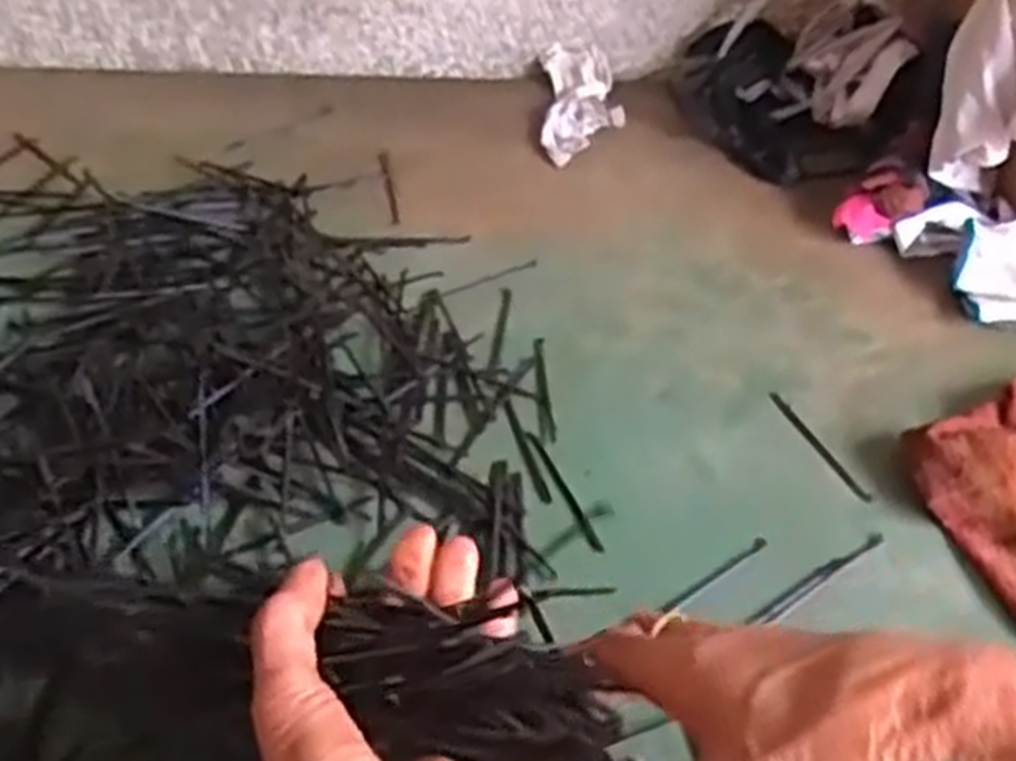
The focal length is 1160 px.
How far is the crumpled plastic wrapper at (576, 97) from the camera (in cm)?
105.1
